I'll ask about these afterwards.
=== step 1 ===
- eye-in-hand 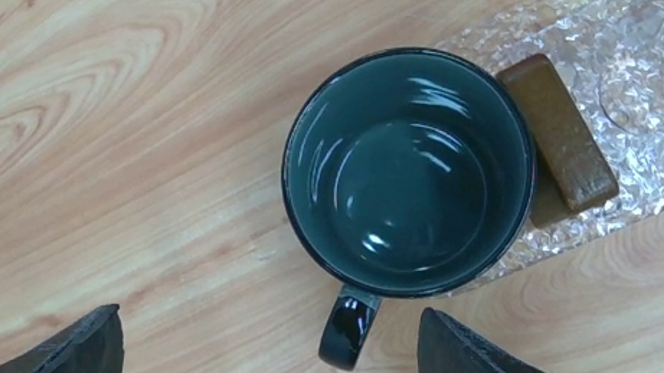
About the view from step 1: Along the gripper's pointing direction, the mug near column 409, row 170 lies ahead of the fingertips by 14.0cm.
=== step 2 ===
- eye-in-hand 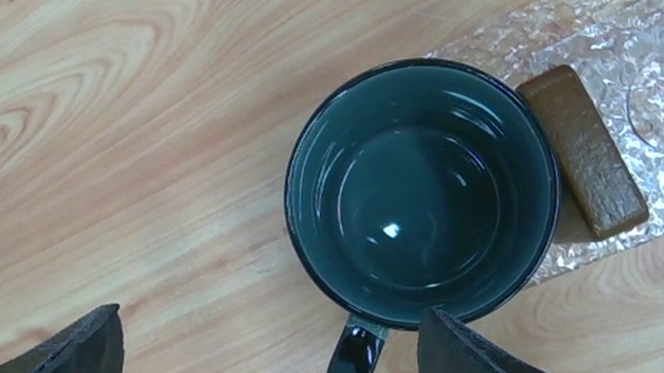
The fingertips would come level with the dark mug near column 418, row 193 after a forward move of 12.0cm.
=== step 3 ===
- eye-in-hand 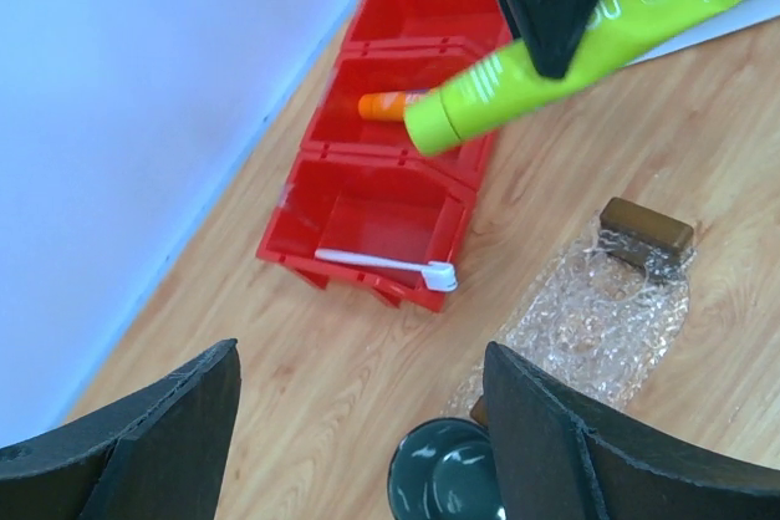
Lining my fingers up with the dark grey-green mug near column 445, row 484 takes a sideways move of 6.7cm right.
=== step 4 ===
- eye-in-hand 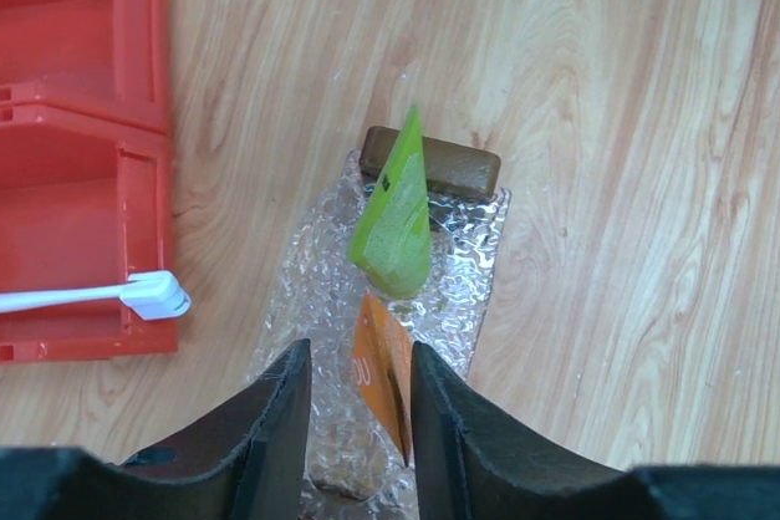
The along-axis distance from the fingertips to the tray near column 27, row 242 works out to 14.7cm.
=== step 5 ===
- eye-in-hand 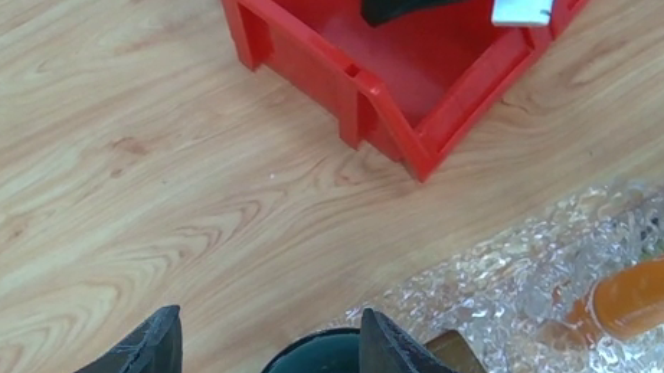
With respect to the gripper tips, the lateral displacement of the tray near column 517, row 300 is 13.6cm right.
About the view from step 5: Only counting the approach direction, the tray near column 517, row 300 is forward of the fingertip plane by 11.5cm.
